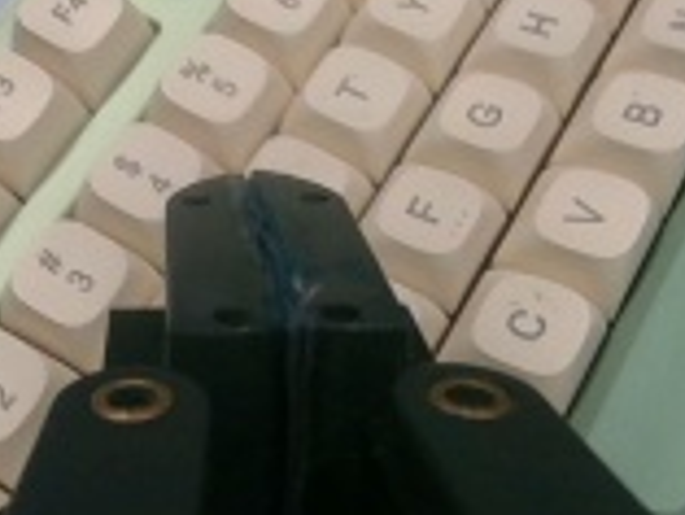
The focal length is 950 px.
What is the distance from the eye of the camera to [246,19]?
148 millimetres

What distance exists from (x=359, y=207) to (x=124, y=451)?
77 mm

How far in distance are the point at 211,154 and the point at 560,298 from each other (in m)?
0.05

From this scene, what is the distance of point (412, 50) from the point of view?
0.15 metres

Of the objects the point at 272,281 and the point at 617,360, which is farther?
the point at 617,360

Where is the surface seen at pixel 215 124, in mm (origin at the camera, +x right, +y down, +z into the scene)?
(-19, -19, 139)

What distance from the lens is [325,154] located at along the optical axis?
13.9cm

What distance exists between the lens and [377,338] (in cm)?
8.1

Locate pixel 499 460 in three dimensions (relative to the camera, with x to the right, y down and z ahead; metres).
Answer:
(0.011, 0.015, 0.071)

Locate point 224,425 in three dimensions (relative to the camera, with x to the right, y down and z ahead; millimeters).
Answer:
(-10, 14, 80)

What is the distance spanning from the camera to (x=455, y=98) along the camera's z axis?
14.5 centimetres

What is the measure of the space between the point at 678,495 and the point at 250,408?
0.06 meters

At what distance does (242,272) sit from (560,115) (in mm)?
77

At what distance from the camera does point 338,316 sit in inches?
3.25

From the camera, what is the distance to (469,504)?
6.5 cm

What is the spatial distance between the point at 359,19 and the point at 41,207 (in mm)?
57

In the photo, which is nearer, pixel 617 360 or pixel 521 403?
pixel 521 403

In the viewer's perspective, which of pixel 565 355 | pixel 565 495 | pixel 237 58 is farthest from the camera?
pixel 237 58

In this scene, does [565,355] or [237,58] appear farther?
[237,58]

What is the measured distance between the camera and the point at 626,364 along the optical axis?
12.6cm

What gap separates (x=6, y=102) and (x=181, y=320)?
75mm

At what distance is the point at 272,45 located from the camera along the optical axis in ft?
0.48

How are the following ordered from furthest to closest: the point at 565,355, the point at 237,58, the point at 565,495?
1. the point at 237,58
2. the point at 565,355
3. the point at 565,495
